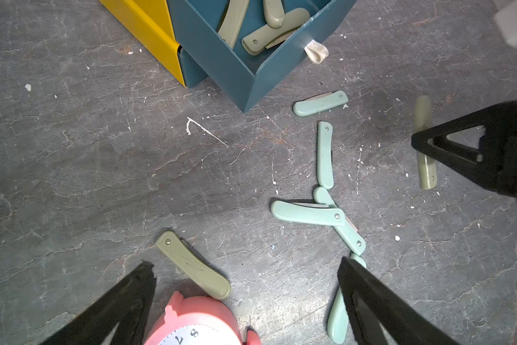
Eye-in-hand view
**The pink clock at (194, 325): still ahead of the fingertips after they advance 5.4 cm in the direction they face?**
No.

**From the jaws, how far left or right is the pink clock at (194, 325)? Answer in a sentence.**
The lateral move that lines the hand up with the pink clock at (194, 325) is 5.1 cm to the left.

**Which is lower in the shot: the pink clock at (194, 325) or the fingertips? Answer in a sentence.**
The pink clock at (194, 325) is lower in the shot.

